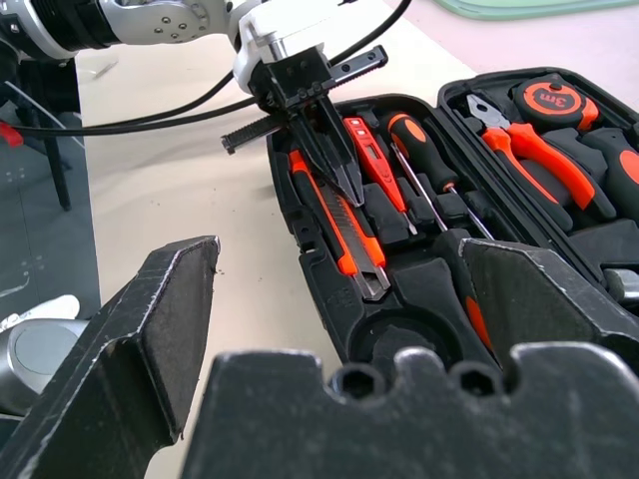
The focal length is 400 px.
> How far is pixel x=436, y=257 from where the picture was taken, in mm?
237 mm
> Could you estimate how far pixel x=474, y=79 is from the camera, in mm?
347 mm
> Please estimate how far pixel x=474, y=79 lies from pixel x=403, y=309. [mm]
239 mm
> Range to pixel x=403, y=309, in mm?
220 mm
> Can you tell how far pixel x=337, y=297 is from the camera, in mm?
220 mm
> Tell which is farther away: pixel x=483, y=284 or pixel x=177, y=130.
pixel x=177, y=130
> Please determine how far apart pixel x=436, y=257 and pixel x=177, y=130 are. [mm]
256 mm
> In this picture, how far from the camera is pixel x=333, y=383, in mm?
52 mm
